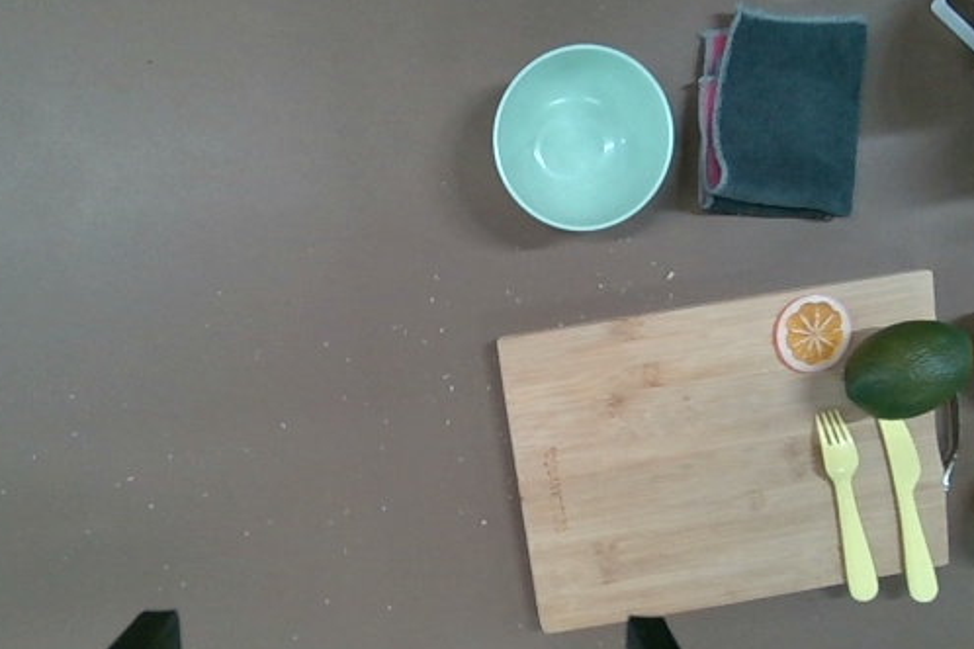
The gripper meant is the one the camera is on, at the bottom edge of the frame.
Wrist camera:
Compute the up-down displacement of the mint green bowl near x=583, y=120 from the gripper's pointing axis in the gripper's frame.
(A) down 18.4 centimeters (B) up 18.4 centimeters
(B) up 18.4 centimeters
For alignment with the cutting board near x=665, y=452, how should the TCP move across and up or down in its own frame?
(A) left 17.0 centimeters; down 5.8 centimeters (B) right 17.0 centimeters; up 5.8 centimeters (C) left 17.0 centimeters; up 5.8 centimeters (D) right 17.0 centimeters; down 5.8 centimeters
(D) right 17.0 centimeters; down 5.8 centimeters
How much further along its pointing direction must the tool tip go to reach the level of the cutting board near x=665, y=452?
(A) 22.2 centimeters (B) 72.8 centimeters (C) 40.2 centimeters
(C) 40.2 centimeters
